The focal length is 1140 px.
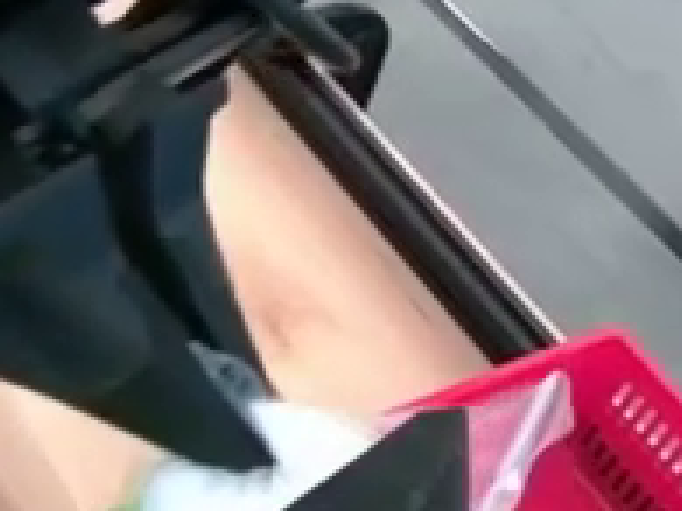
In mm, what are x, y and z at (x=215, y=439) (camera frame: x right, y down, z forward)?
(-24, 38, 242)

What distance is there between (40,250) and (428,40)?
7.728ft

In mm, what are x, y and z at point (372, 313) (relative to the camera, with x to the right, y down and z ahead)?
(15, 25, 492)

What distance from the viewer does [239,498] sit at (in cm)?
24.5

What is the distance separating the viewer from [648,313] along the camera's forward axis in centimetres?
200.0

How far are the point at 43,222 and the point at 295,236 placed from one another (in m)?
0.299

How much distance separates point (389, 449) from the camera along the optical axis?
0.311 ft

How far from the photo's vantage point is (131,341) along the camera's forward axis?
0.757ft

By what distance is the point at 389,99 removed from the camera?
2.274 m

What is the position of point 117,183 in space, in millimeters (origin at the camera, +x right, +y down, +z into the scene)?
(-44, -15, 244)

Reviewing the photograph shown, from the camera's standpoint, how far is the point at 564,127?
2403 millimetres

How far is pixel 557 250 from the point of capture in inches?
81.17

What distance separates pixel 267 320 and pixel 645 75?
239.2cm

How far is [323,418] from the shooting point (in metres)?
0.251

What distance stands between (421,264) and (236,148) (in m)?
0.104

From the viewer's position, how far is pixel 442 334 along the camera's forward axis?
1.620 ft
